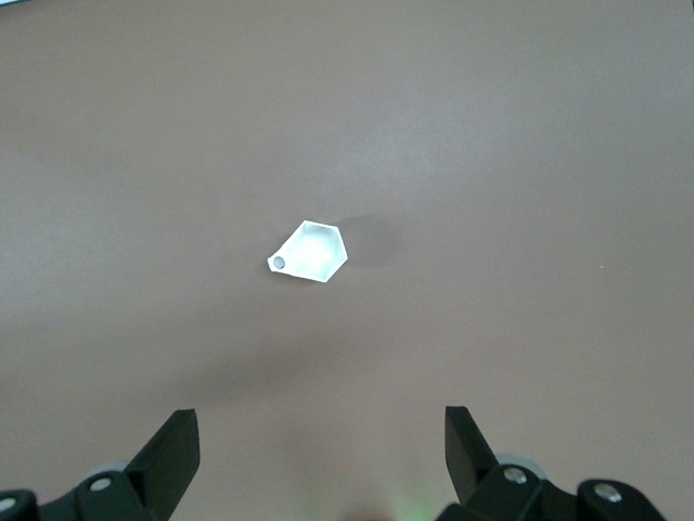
* **the spot at (x=312, y=502) camera depth (metres):** 0.729
* **depth at the spot at (x=356, y=105) (metres):** 0.636
* **range to the spot at (x=253, y=89) (metres):** 0.633
* **depth to the spot at (x=375, y=452) (metres):** 0.716
* **distance camera to the spot at (x=36, y=126) (metres):** 0.640
* **viewer distance to the spot at (x=35, y=37) (metres):** 0.623
* **the spot at (x=614, y=17) z-depth (metres):** 0.618
